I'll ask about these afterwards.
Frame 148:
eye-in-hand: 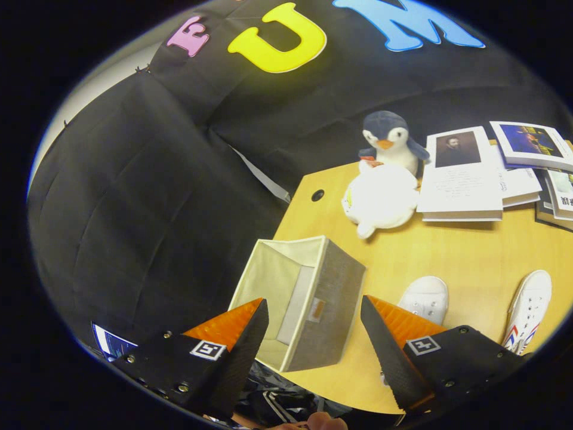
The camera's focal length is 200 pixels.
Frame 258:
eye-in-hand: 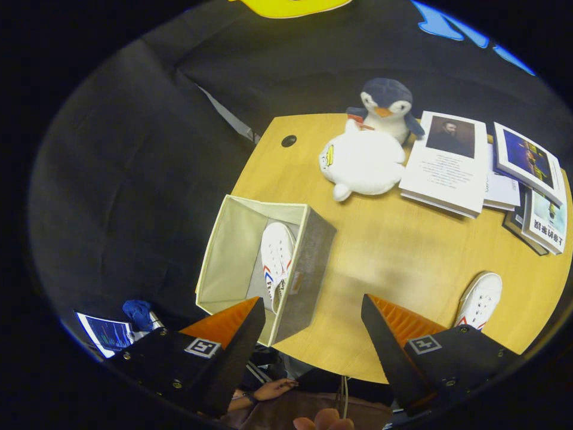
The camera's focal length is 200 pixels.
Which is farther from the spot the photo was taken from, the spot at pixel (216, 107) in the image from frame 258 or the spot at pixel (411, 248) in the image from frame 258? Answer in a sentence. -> The spot at pixel (216, 107) in the image from frame 258 is deeper.
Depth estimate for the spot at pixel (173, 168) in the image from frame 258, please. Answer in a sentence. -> I'd say 80.1 cm.
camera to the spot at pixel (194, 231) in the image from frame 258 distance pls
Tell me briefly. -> 97.9 cm from the camera.
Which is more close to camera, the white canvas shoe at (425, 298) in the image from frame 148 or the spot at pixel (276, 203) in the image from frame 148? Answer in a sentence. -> Pretty sure it's the white canvas shoe at (425, 298) in the image from frame 148.
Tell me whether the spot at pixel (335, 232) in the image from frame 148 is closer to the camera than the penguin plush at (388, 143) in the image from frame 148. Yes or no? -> no
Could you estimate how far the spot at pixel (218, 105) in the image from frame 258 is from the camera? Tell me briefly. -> 90.1 cm from the camera.
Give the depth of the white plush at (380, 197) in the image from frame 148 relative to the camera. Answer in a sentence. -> It's 34.9 cm away.
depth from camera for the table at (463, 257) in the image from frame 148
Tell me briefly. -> Somewhere near 23.3 cm.
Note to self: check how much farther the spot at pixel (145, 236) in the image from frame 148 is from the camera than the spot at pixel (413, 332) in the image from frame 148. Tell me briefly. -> 68.4 cm.
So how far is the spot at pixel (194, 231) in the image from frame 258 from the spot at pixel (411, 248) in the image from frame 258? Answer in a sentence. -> The distance is about 99.3 cm.
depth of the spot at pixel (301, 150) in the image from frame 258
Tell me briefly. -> Maybe 58.5 cm.
